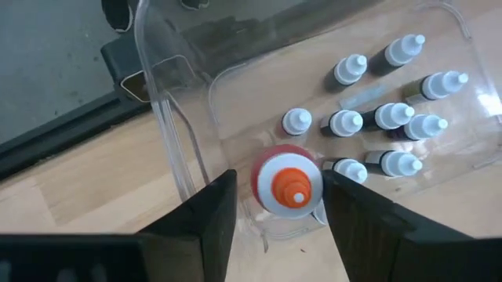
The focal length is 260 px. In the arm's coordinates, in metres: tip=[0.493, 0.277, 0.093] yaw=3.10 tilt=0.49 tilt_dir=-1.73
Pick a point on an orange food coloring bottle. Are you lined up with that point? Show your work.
Orange food coloring bottle: pixel (288, 186)
Where the gripper would land: (274, 183)
Gap right in the image ≈ 0.002 m
Gap up in the image ≈ 0.000 m
Image right, in the arm's axes = (cos(yaw), sin(yaw)) = (cos(3.10), sin(3.10)) = (-0.999, 0.042)
Image up, in the arm's axes = (-sin(yaw), cos(yaw)) = (-0.042, -0.999)
Move = gap right × image right + gap up × image up = 0.002 × (-0.999, 0.042) + 0.000 × (-0.042, -0.999) = (-0.002, 0.000) m
Goal = tip + move = (0.493, 0.277) + (-0.002, 0.000) = (0.491, 0.277) m
Length of the move = √((-0.002)² + 0.000²) = 0.002 m
Lined up (within 0.02 m)? 0.002 < 0.02, so yes
